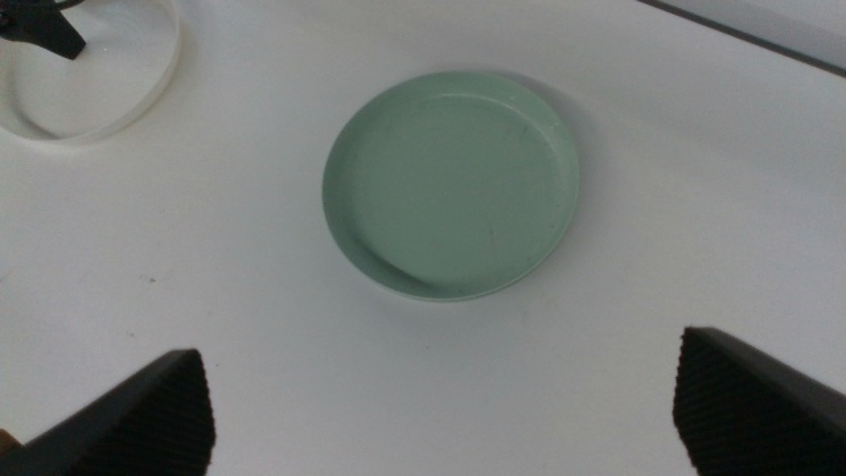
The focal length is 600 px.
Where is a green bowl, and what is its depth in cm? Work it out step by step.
Position in the image: (452, 183)
Edges: (323, 186), (578, 186)
Span in the image = 578 - 323 = 255 px
True span ≈ 18.4 cm
Depth = focal length · true span / span in the image = 600 · 18.4 / 255 = 43.3 cm
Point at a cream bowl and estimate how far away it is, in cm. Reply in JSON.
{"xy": [91, 77], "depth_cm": 52.5}
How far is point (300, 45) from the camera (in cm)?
51.2
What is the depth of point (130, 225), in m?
0.466
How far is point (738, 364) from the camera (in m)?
0.098
